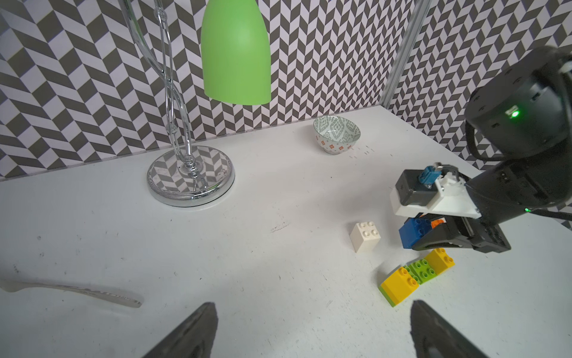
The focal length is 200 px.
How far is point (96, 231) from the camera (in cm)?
28.8
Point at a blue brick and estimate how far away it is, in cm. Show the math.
Position in the image: (416, 228)
Endpoints: (401, 240), (425, 219)
Apparent size = √((425 − 401)² + (240 − 219)²) = 32 px
Actual size ≈ 4.9 cm
Distance from the camera = focal length × actual size / apparent size = 200 × 4.9 / 32 = 30.6 cm
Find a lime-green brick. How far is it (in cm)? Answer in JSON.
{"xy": [382, 290], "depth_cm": 29.3}
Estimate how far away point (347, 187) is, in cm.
42.9
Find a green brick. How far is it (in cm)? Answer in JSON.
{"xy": [420, 269], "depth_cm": 31.2}
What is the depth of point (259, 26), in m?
0.217
